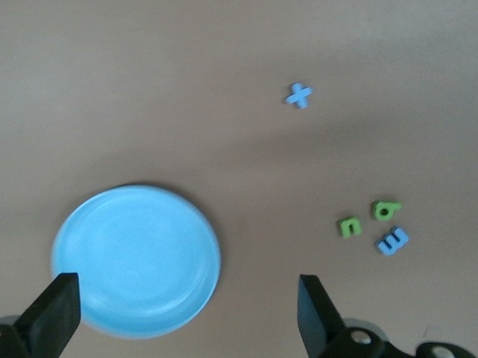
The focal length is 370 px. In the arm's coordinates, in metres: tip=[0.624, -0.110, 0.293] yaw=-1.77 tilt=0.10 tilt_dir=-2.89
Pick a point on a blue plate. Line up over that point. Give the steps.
Blue plate: at (142, 249)
Going straight down, the gripper lands at: (193, 164)
Error right in the picture ≈ -0.067 m
Error up in the picture ≈ -0.107 m
Picture right, in the arm's axes = (cos(yaw), sin(yaw)) = (cos(-1.77), sin(-1.77)) = (-0.198, -0.980)
Picture up, in the arm's axes = (-sin(yaw), cos(yaw)) = (0.980, -0.198)
Move = error right × picture right + error up × picture up = -0.067 × (-0.198, -0.980) + (-0.107) × (0.980, -0.198) = (-0.092, 0.087) m
Target = tip + move = (0.624, -0.110) + (-0.092, 0.087) = (0.532, -0.023) m
Distance to move = √((-0.092)² + 0.087²) = 0.127 m
Lined up already (within 0.02 m)? 0.127 ≥ 0.02, so no
